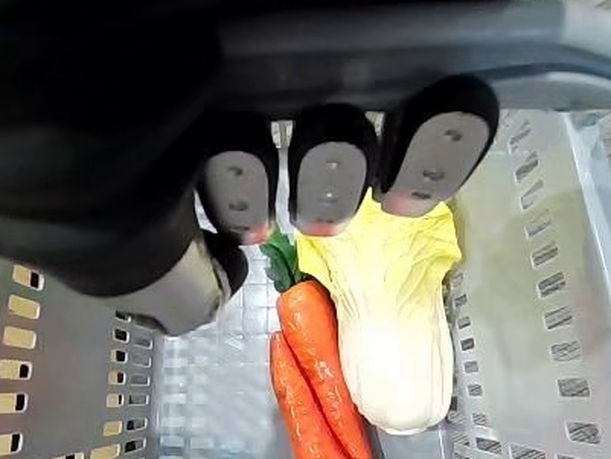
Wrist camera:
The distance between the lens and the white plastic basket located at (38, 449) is 19.9 centimeters.
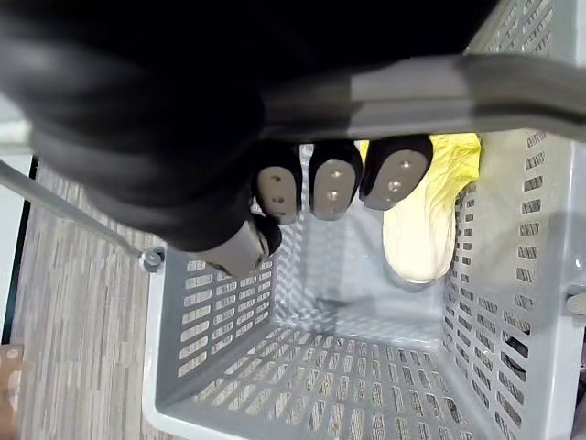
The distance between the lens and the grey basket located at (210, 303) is 27.1 centimeters.
